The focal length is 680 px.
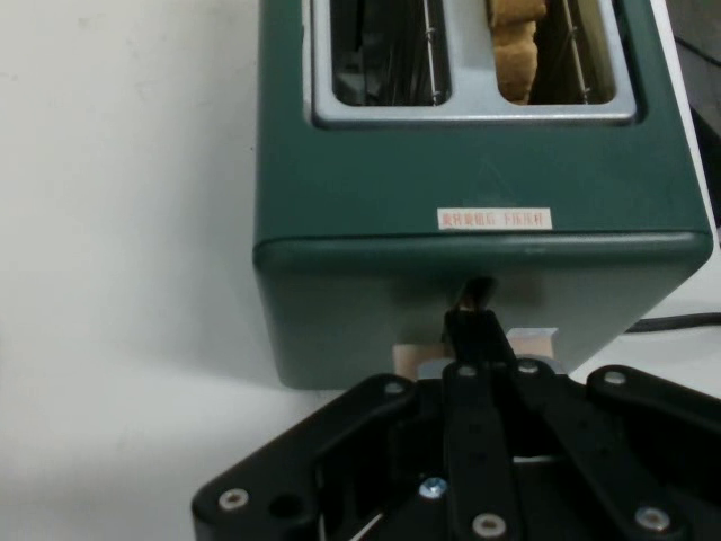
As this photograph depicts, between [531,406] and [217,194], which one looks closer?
[531,406]

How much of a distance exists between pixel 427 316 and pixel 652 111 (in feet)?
0.292

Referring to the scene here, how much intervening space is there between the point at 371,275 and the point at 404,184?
0.026 m

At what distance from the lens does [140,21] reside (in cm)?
40.2

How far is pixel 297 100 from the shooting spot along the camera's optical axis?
0.635ft

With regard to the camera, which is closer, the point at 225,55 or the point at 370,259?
the point at 370,259

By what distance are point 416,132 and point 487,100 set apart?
23mm

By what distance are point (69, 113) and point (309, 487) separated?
1.073ft

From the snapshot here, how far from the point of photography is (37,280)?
0.337 meters

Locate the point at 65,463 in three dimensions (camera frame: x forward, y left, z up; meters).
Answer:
(0.304, 0.130, -0.086)

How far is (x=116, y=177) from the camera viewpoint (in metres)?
0.361

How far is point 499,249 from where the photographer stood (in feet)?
0.588

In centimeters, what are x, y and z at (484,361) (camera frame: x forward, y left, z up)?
(16.1, -2.9, -2.2)

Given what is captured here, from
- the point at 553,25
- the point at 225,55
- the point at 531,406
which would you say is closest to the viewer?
the point at 531,406

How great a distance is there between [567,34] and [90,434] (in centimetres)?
25.7

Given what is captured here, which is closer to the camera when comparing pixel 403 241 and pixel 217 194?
pixel 403 241

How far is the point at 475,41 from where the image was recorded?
0.669 feet

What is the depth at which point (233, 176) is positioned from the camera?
14.37 inches

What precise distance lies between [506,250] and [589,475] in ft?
0.274

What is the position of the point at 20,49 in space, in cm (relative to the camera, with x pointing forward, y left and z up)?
(39.1, 19.3, 12.5)

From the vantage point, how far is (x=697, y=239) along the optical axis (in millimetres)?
184

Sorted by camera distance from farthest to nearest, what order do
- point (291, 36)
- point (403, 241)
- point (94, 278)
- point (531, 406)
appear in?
point (94, 278)
point (291, 36)
point (403, 241)
point (531, 406)

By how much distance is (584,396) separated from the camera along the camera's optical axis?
145 millimetres
